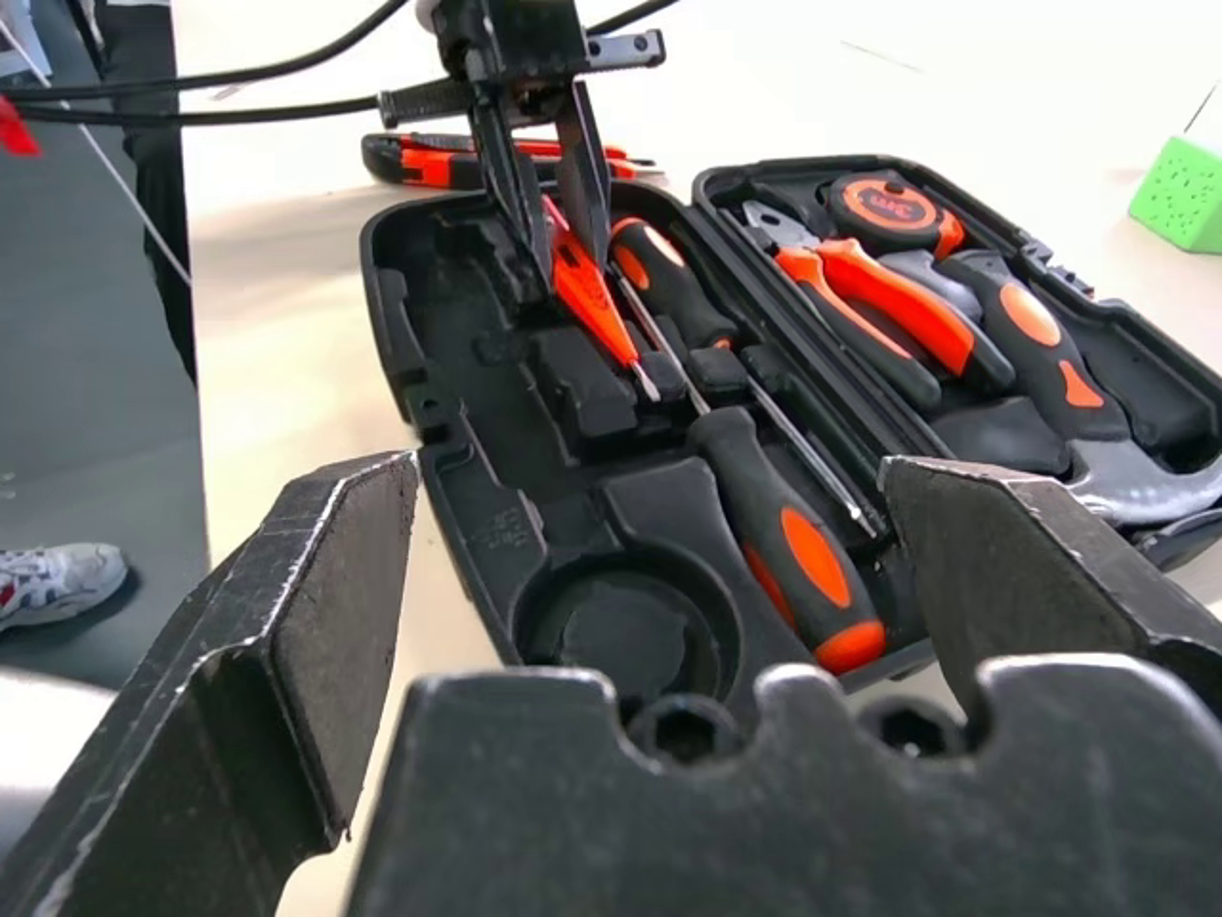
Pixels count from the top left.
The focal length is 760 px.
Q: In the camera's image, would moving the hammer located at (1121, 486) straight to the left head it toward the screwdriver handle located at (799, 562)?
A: yes
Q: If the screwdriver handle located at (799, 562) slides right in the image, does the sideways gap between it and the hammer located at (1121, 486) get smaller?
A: yes
